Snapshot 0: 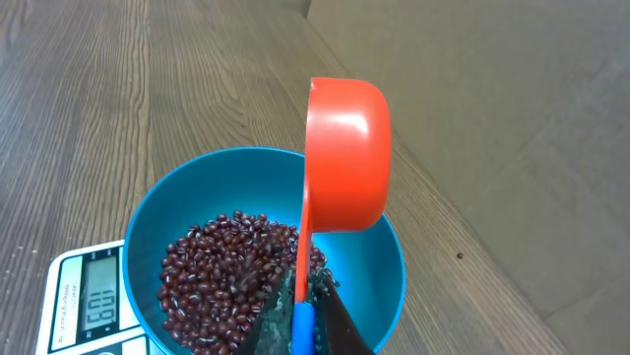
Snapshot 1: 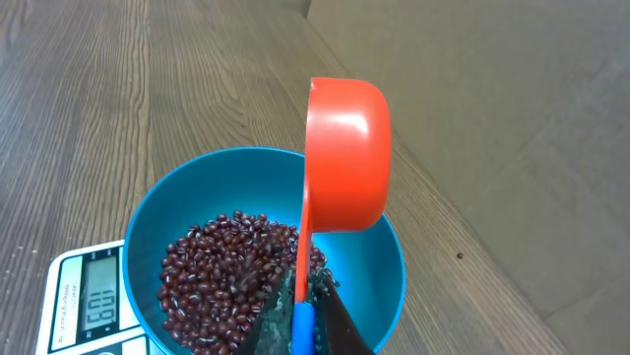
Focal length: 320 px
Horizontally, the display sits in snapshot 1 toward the left.
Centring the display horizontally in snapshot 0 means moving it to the right.
